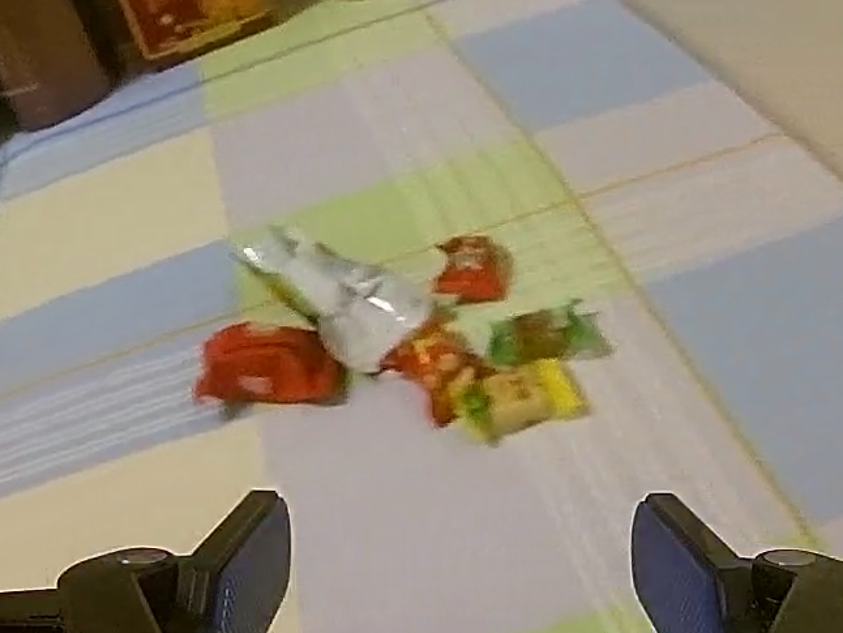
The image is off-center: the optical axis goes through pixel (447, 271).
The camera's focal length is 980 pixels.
- In the camera's frame, with x right, y down, z forward, what is the (x, y, z) position of the silver-and-green pouch in millimetres?
= (-49, 8, 436)
- Report x, y, z in millimetres for the flat red packet, relative to the camera, with axes x right, y down, z forward.
= (-84, 39, 418)
